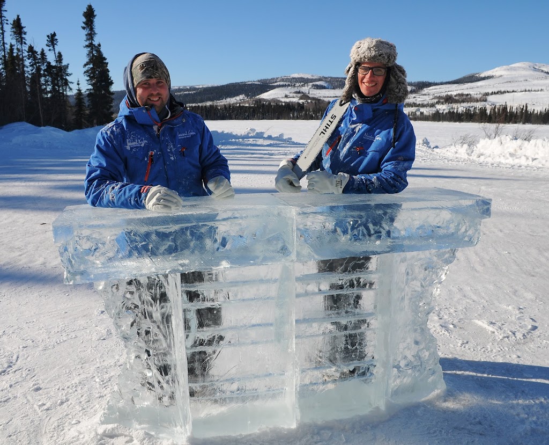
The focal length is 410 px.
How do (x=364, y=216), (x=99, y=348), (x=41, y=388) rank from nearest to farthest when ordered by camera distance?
(x=364, y=216), (x=41, y=388), (x=99, y=348)

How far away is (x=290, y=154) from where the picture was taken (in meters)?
12.7

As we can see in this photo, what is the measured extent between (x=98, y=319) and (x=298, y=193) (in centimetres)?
172

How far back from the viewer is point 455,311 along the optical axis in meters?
3.00

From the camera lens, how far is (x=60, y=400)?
2.05m

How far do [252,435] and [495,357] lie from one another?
1538 mm

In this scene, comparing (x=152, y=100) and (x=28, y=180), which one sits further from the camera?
(x=28, y=180)

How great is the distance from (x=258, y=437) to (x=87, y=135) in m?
17.5

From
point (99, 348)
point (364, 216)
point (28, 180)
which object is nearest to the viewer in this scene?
point (364, 216)

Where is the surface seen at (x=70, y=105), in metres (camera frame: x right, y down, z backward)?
(-14.40, -8.25, -29.16)

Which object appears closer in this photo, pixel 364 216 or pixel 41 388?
pixel 364 216

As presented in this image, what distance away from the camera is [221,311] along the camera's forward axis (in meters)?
1.81

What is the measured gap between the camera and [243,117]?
1558 inches

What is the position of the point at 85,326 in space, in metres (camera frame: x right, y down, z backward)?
(-1.25, 0.69, -2.74)

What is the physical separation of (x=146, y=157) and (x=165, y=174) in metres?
0.12

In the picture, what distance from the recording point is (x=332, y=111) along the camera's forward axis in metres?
2.09

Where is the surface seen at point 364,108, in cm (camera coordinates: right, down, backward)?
(43, -55, -198)

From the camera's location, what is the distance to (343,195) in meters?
1.93

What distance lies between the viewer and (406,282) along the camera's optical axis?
6.21 ft

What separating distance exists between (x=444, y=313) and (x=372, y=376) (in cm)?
125

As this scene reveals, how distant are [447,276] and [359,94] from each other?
2.18m

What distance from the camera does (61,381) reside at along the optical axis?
220 centimetres

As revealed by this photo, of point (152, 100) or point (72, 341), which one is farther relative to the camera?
point (72, 341)
